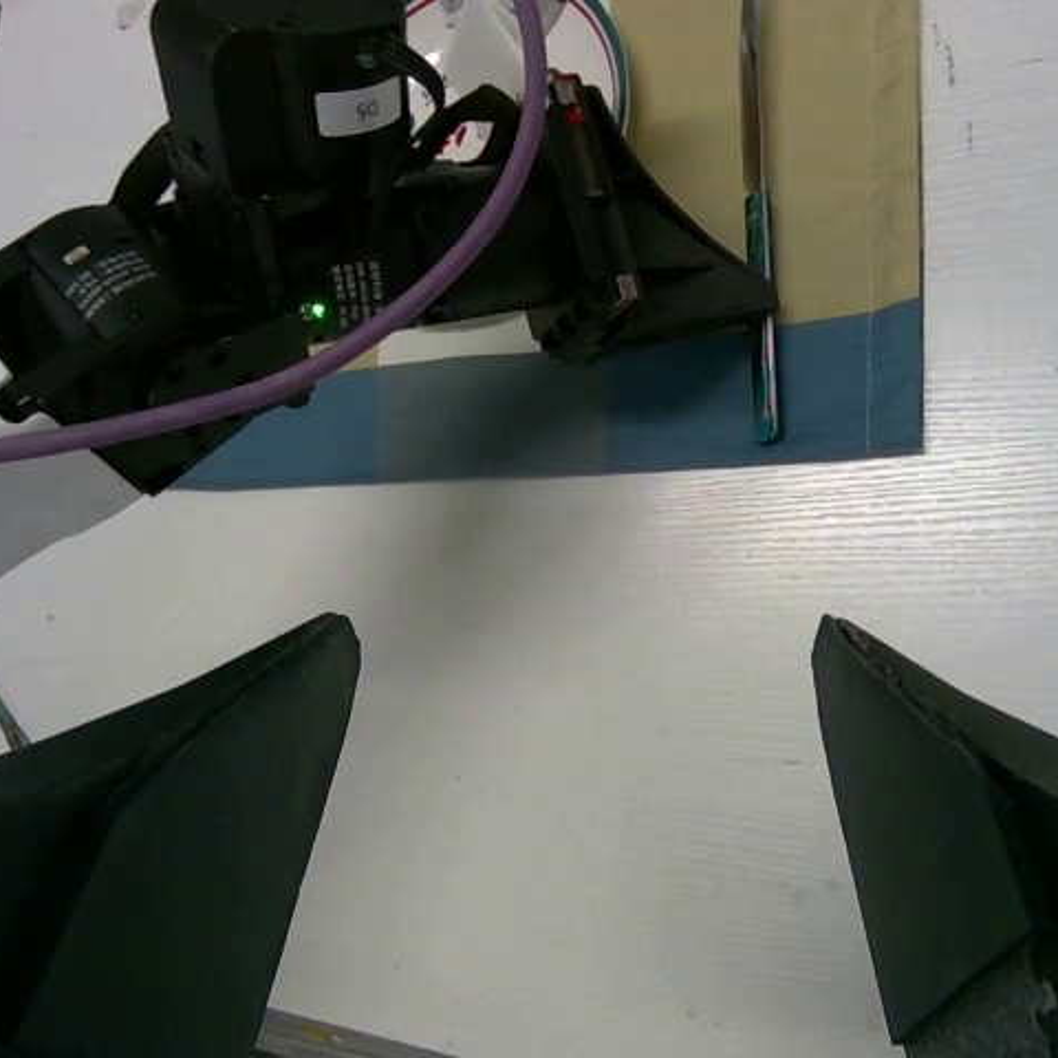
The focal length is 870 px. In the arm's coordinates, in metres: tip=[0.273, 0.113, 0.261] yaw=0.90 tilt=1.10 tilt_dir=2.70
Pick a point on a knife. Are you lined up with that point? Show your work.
Knife: at (759, 375)
Spot straight below the gripper: (835, 669)
Gap right in the image ≈ -0.028 m
Gap up in the image ≈ 0.132 m
Image right, in the arm's axes = (cos(yaw), sin(yaw)) = (cos(0.90), sin(0.90)) = (0.622, 0.783)
Image up, in the arm's axes = (-sin(yaw), cos(yaw)) = (-0.783, 0.622)
Move = gap right × image right + gap up × image up = -0.028 × (0.622, 0.783) + 0.132 × (-0.783, 0.622) = (-0.121, 0.060) m
New position = tip + move = (0.273, 0.113) + (-0.121, 0.060) = (0.152, 0.173) m
Distance to move = √((-0.121)² + 0.060²) = 0.135 m
Lined up (within 0.02 m)? 0.135 ≥ 0.02, so no
